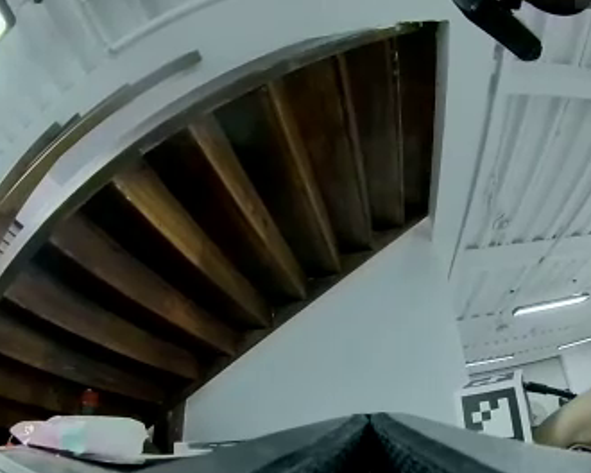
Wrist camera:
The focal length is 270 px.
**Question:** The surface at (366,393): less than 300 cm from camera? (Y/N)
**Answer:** Y

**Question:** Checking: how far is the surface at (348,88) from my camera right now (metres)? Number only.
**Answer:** 1.028

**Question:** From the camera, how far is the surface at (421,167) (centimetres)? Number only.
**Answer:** 157.8

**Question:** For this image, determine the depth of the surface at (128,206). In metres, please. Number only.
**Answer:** 0.869

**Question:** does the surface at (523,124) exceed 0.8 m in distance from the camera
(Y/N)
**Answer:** Y

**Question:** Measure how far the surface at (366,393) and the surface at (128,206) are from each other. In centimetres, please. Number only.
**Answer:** 138.8

